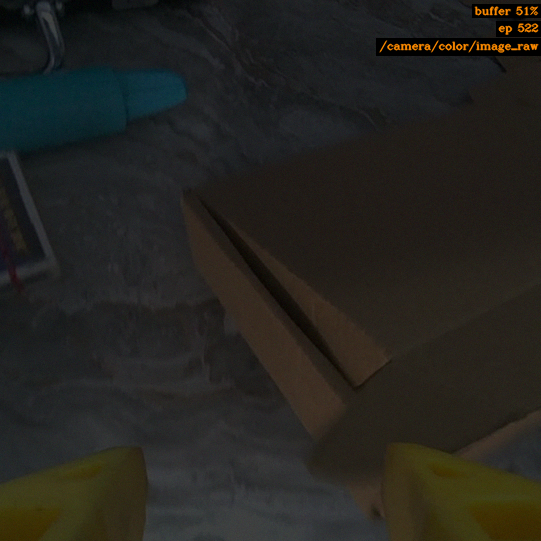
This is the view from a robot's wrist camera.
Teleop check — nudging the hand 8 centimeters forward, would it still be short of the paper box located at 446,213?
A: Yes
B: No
A
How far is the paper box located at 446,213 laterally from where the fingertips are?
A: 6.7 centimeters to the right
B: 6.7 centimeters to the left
A
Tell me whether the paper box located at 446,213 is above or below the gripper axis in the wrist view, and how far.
1.3 centimeters up.
